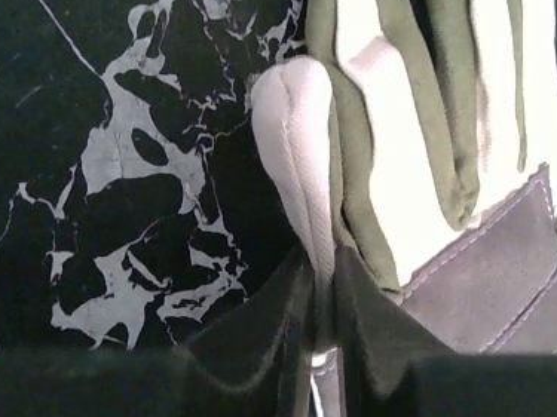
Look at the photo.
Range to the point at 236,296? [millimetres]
143 millimetres
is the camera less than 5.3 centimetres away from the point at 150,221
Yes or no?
no
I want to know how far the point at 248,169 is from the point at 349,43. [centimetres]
3.8 centimetres
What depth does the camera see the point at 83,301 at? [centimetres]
12.2 centimetres
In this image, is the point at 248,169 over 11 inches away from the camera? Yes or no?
no
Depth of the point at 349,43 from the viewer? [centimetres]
13.5 centimetres
